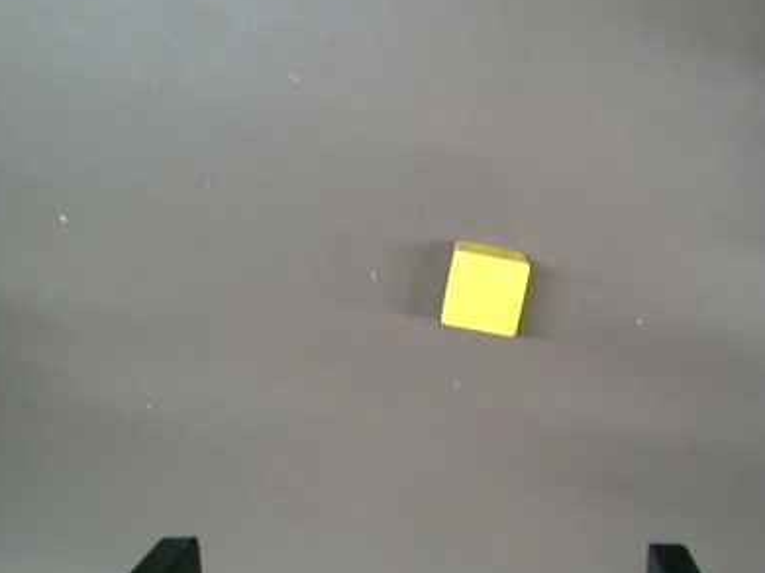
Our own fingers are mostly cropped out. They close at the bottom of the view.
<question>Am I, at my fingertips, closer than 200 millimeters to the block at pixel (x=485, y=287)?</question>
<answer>no</answer>
